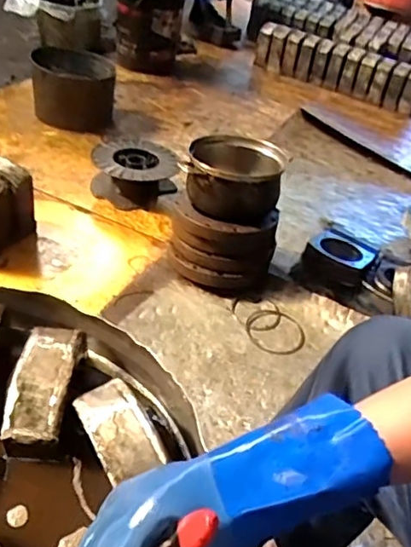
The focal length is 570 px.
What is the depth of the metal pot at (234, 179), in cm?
132.7
